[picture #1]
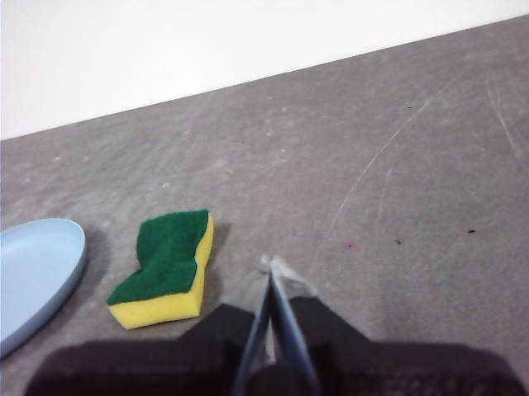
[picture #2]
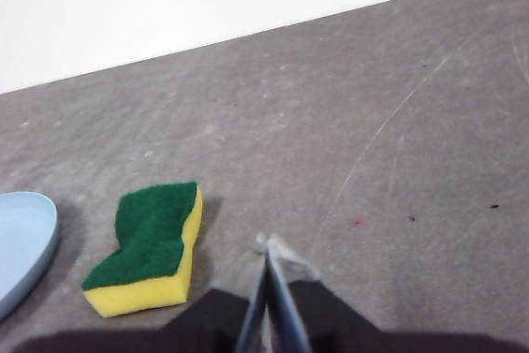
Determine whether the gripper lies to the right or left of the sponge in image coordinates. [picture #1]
right
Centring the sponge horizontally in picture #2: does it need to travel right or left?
right
